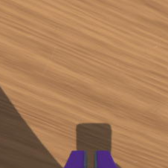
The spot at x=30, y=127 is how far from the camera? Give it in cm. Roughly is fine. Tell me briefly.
The estimated depth of the spot at x=30, y=127 from the camera is 18 cm.
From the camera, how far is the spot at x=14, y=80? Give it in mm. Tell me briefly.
The depth of the spot at x=14, y=80 is 179 mm.
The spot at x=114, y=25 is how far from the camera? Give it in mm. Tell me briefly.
The depth of the spot at x=114, y=25 is 170 mm.
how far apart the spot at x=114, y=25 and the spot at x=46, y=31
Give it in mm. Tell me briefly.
Going straight from the spot at x=114, y=25 to the spot at x=46, y=31 covers 58 mm.
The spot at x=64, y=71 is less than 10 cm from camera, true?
No
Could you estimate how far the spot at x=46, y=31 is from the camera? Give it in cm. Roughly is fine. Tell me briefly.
The range from the camera to the spot at x=46, y=31 is 17 cm.
